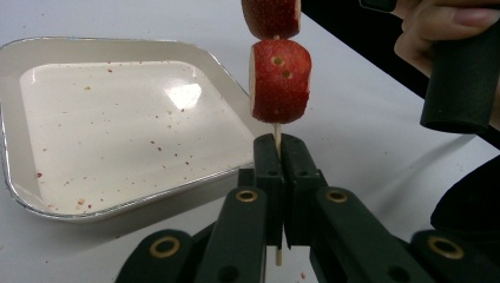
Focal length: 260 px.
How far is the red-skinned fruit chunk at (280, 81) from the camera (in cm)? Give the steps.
Actual span ≈ 2.8 cm
Opposite edges: (280, 39), (280, 123)
Apparent span = 123 - 39 = 84 px
Depth = focal length · actual span / apparent span = 260 · 2.8 / 84 = 8.7 cm
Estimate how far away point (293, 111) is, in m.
0.089
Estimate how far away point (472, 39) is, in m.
0.106
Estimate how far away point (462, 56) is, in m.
0.108
